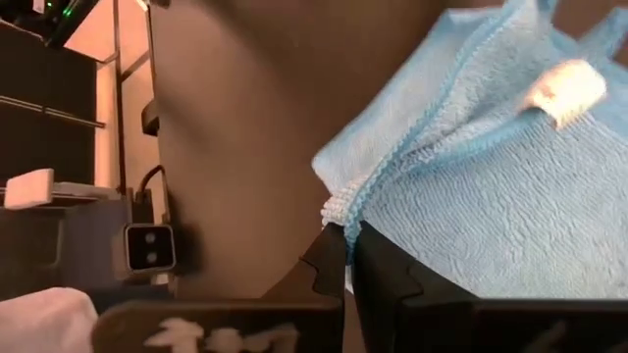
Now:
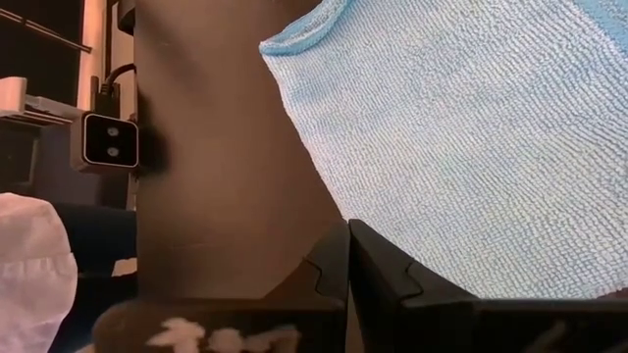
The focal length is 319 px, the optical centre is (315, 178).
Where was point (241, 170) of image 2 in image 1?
[278, 267]
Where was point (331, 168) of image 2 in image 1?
hidden
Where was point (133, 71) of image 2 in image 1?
[161, 171]
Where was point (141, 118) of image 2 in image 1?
[173, 216]
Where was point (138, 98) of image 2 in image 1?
[168, 196]
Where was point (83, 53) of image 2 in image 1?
[98, 129]
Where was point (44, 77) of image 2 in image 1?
[64, 158]
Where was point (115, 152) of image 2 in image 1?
[154, 257]
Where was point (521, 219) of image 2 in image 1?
hidden
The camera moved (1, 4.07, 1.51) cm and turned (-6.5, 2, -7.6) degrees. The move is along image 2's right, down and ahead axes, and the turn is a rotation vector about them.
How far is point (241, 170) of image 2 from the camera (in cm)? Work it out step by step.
Match in image 1: (278, 267)
Lens distortion: small
Corrected for the turn = (278, 267) rotated by (6.5, -2, 7.6) degrees = (259, 223)
Parallax in y = 223 − 170 = 53 px
Pixels from centre = 223 − 178 = 45 px
Depth = (focal length × move down − pixels from centre × move ahead) / parallax = (319 × 4.07 − 45 × 1.51) / 53 = (1298.33 − 67.95) / 53 = 1230.38 / 53 = 23.2 cm
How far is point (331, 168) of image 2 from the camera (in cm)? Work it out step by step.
Match in image 1: hidden, so can't triangulate
Estimated depth ≈ 18.8 cm
